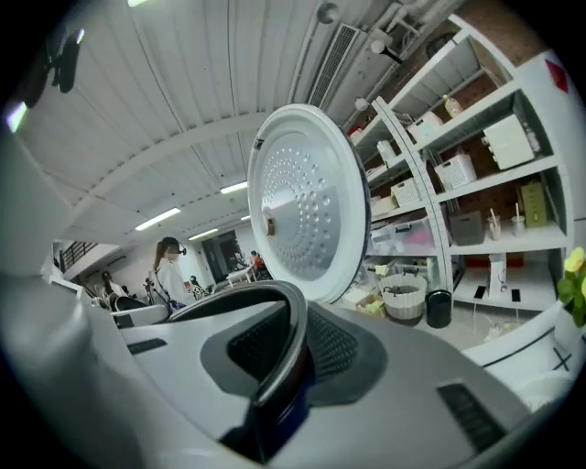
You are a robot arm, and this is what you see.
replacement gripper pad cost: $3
Point [376, 176] is it farther from camera than point [262, 188]? (Y/N) -> Y
Depth of point [411, 250] from the viewer in cm? Just the number. -> 106.7
Could you estimate how far the rice cooker lid near [306, 207] is from the camera in cm? Just the number. -> 13.9
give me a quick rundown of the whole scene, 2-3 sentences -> A wrist or hand-held camera looks out over a gripper, with a round, dimpled metallic disc with a pale rim standing upright in front of it. On the right are white shelves holding bins, baskets and boxes, with some yellow flowers at the edge. People and equipment are visible in the background under a white ceiling with strip lights.
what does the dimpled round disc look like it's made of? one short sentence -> Its dimpled face looks like metal.
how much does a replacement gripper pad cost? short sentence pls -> A replacement gripper pad costs $3.
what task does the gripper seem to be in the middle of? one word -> Grasping
